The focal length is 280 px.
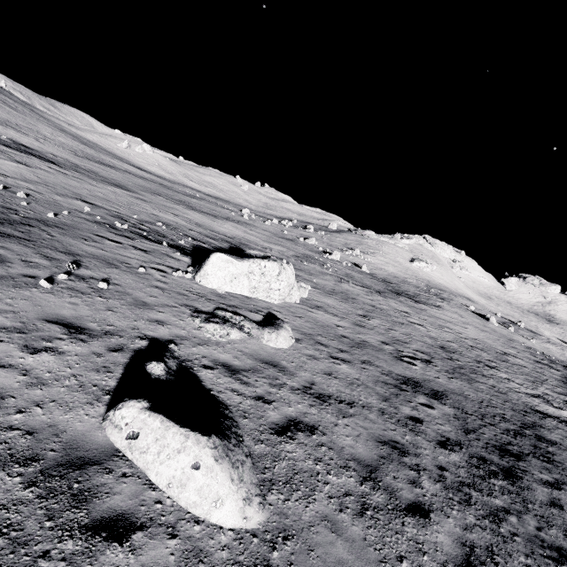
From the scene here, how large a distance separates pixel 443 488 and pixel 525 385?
18.2m

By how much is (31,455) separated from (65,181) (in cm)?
2528

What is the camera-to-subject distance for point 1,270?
26.8ft

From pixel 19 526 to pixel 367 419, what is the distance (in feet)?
25.7

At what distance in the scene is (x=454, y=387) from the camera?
14.6 metres

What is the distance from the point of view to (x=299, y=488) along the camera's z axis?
5.43 meters

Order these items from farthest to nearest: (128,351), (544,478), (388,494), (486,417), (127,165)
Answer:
(127,165) > (486,417) > (544,478) > (128,351) > (388,494)

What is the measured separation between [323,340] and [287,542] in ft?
30.6

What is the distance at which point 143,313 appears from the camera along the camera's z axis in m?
9.09

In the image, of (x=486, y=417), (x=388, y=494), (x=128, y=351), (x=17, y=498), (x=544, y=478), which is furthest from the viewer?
(x=486, y=417)

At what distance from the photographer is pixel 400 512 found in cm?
580

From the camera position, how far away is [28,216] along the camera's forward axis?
12.8 metres

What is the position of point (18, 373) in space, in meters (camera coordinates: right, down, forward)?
(-5.05, 1.71, 5.40)

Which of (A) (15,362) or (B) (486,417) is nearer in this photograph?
(A) (15,362)

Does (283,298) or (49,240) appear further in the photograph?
(283,298)

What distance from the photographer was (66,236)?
1245 centimetres

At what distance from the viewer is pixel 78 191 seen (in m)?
21.2

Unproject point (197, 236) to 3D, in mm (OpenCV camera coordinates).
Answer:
(-7365, -4041, 24172)

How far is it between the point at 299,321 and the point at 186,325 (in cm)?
656

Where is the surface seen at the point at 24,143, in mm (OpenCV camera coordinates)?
(-28293, -15235, 30953)

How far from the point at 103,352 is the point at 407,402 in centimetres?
1035

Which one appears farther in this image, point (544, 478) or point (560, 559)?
point (544, 478)

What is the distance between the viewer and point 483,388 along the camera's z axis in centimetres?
1608
